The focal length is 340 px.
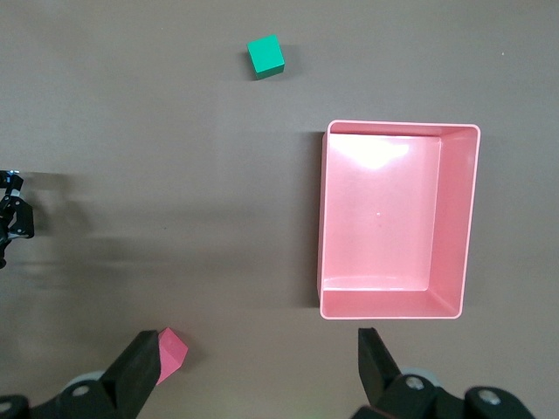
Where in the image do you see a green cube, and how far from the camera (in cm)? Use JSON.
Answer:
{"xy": [265, 55], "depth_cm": 54.1}

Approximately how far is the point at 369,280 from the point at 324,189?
0.219 meters

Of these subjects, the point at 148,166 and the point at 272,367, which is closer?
the point at 148,166

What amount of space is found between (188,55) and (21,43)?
28.1cm

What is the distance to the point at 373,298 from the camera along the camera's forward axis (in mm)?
622

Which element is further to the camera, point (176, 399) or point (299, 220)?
point (176, 399)

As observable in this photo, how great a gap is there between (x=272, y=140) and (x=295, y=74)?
0.122m

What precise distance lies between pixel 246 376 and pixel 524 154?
2.247 feet

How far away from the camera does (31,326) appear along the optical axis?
643 millimetres

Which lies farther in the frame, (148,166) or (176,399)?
(176,399)

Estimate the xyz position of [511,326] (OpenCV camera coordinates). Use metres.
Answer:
(0.464, 0.233, 0.676)

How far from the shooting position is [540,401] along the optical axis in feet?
2.309

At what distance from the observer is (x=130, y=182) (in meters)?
0.610

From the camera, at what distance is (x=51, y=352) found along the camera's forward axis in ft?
2.142

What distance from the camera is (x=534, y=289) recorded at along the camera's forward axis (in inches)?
26.20

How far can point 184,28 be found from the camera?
1.883ft

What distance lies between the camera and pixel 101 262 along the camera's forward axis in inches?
24.80

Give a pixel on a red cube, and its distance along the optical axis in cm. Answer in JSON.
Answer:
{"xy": [172, 352], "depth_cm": 61.1}

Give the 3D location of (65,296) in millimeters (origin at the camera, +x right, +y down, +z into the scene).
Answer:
(-412, 163, 637)
